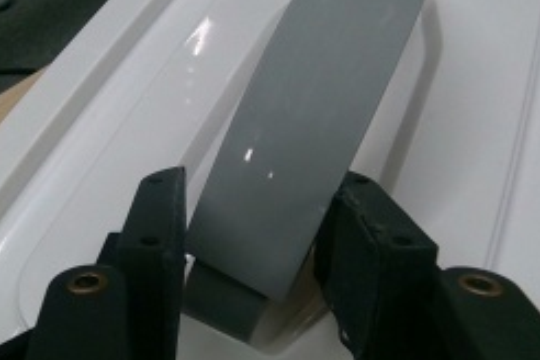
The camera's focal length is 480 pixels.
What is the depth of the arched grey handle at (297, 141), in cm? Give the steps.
Physical size: about 2.6 cm
Edge pixels: (230, 121), (352, 159)
Apparent size = sqrt((352 - 230)^2 + (159 - 121)^2) = 128 px
Depth = focal length * physical size / apparent size = 480 * 2.6 / 128 = 9.8 cm
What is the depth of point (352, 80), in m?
0.096
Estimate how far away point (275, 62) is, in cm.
9.9
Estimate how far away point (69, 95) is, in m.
0.207
